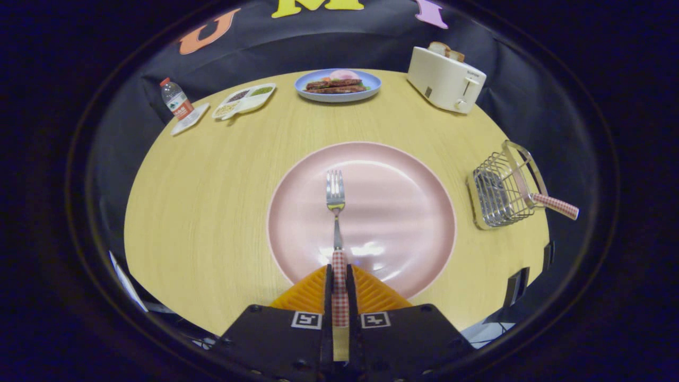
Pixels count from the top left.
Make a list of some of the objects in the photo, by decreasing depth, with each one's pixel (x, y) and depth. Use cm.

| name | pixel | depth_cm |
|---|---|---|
| blue oval plate | [373, 83] | 33.2 |
| white divided dish | [249, 103] | 28.9 |
| pink plate | [398, 224] | 17.9 |

